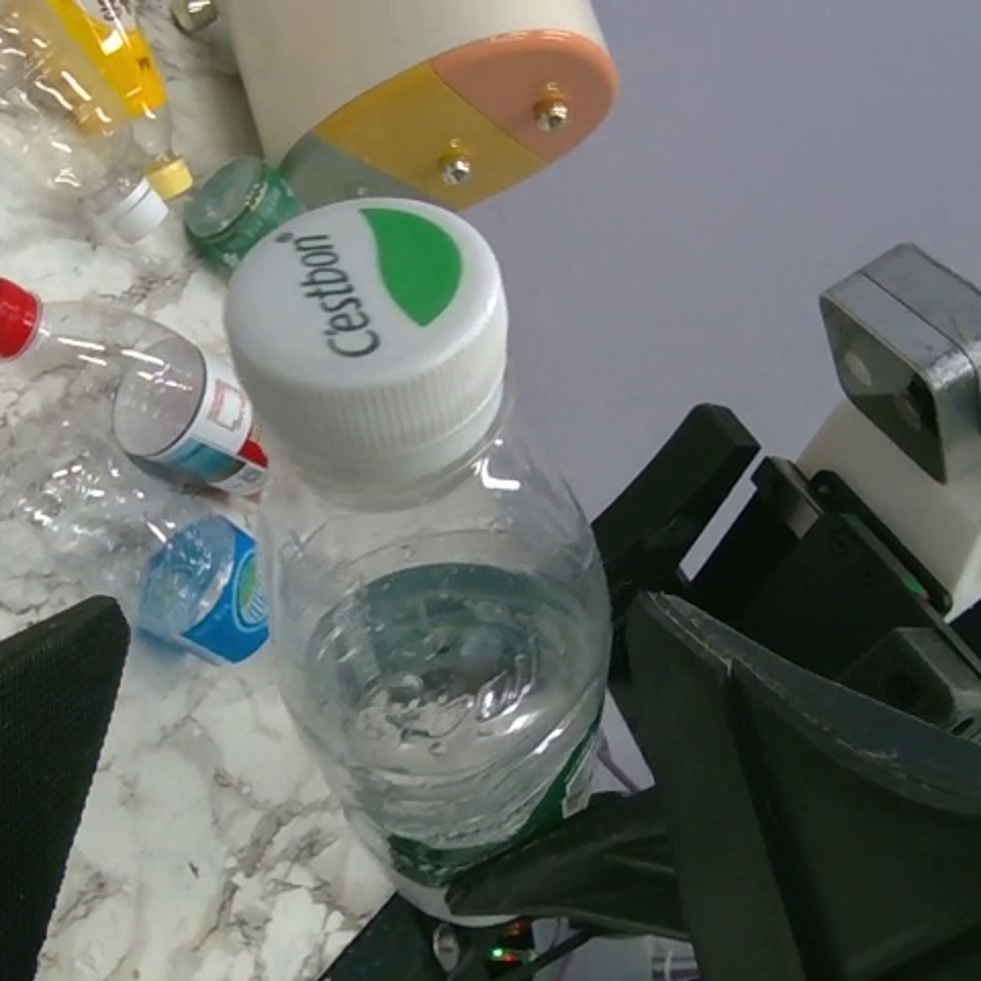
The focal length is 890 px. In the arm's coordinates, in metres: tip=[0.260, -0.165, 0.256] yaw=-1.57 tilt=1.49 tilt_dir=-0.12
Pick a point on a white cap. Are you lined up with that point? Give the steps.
White cap: at (362, 315)
Spot straight below the gripper: (373, 611)
Gap right in the picture ≈ -0.050 m
Gap up in the picture ≈ 0.011 m
Picture right, in the arm's axes = (cos(yaw), sin(yaw)) = (cos(-1.57), sin(-1.57)) = (0.001, -1.000)
Picture up, in the arm's axes = (-sin(yaw), cos(yaw)) = (1.000, 0.001)
Move = gap right × picture right + gap up × picture up = -0.050 × (0.001, -1.000) + 0.011 × (1.000, 0.001) = (0.011, 0.050) m
New position = tip + move = (0.260, -0.165) + (0.011, 0.050) = (0.271, -0.115) m
Distance to move = √(0.011² + 0.050²) = 0.051 m
Lined up (within 0.02 m)? 0.051 ≥ 0.02, so no
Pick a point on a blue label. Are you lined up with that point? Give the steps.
Blue label: at (231, 632)
Spot straight below the gripper: (373, 611)
Gap right in the picture ≈ 0.171 m (as if seen from straight overhead; perspective puts the point's pixel left of the landing spot)
Gap up in the picture ≈ 0.106 m (as if seen from straight overhead; perspective puts the point's pixel below the landing spot)
Picture right, in the arm's axes = (cos(yaw), sin(yaw)) = (cos(-1.57), sin(-1.57)) = (0.001, -1.000)
Picture up, in the arm's axes = (-sin(yaw), cos(yaw)) = (1.000, 0.001)
Move = gap right × picture right + gap up × picture up = 0.171 × (0.001, -1.000) + 0.106 × (1.000, 0.001) = (0.106, -0.171) m
New position = tip + move = (0.260, -0.165) + (0.106, -0.171) = (0.366, -0.336) m
Distance to move = √(0.106² + (-0.171)²) = 0.201 m
Lined up (within 0.02 m)? 0.201 ≥ 0.02, so no
